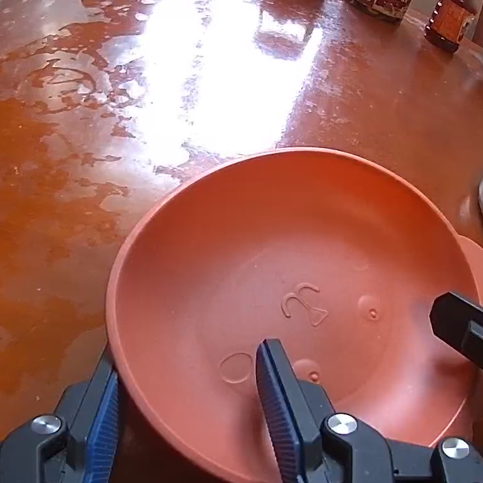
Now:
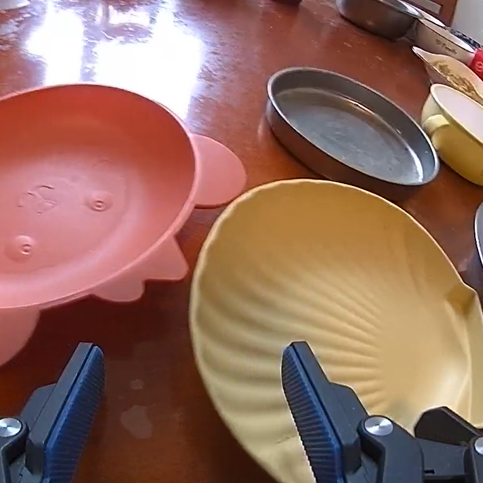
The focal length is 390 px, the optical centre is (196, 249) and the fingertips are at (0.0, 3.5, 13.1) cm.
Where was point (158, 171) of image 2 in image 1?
[426, 276]
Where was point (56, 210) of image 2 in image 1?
[330, 321]
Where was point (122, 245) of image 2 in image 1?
[423, 380]
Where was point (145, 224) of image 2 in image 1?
[438, 353]
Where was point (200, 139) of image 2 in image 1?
[467, 248]
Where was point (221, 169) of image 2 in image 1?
out of view
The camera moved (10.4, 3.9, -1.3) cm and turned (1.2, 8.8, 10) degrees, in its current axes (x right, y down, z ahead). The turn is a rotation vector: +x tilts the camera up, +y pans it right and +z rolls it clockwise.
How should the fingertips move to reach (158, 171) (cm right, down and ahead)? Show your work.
Same point in image 1: (426, 276)
Lens distortion: too large to triangulate
Depth by eye ≈ 18.5 cm
Right of the camera = (x − centre x) × depth ÷ focal length = (158 − 196) × 18.5 ÷ 390 = -1.8 cm
Down from the camera = (y − centre y) × depth ÷ focal length = (171 − 249) × 18.5 ÷ 390 = -3.7 cm
Offset = (right, down, depth) − fingertips = (-1.8, -3.7, 18.5) − (0.0, 3.5, 13.1) = (-1.8, -7.2, 5.4) cm
Would closing now pinch that exact spot? no
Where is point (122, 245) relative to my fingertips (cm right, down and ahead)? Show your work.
Same point in image 1: (423, 380)
Lens distortion: too large to triangulate
Depth by eye ≈ 16.1 cm
Right of the camera = (x − centre x) × depth ÷ focal length = (122 − 196) × 16.1 ÷ 390 = -3.1 cm
Down from the camera = (y − centre y) × depth ÷ focal length = (245 − 249) × 16.1 ÷ 390 = -0.2 cm
Offset = (right, down, depth) − fingertips = (-3.1, -0.2, 16.1) − (0.0, 3.5, 13.1) = (-3.1, -3.7, 3.0) cm
Would closing now pinch that exact spot? no
